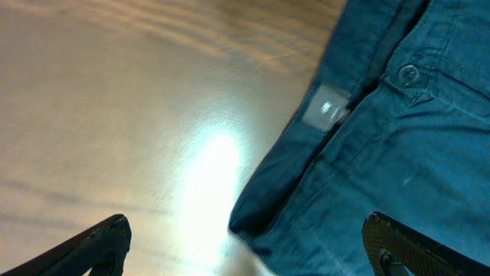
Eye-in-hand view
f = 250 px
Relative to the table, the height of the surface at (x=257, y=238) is 2.0cm.
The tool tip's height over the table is 16.1cm.
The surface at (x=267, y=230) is 1.7cm above the table.
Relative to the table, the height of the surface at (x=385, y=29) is 0.0cm.
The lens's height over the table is 24.0cm.
